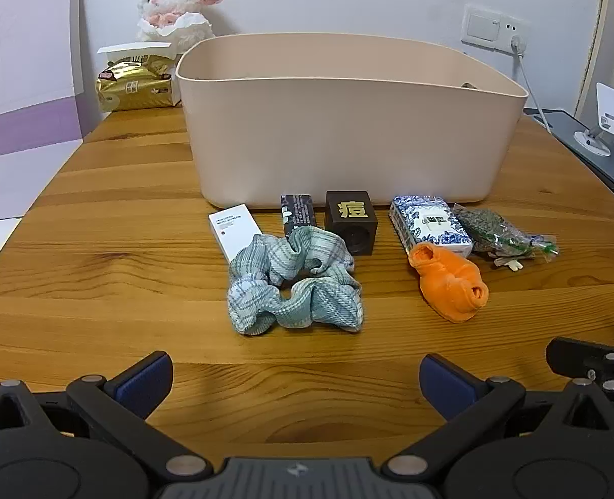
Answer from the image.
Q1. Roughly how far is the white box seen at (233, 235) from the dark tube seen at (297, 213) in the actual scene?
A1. 0.048 meters

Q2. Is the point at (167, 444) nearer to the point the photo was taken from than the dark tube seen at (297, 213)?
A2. yes

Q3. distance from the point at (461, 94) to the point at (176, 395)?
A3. 0.275 meters

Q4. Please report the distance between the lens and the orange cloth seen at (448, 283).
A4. 0.230 meters

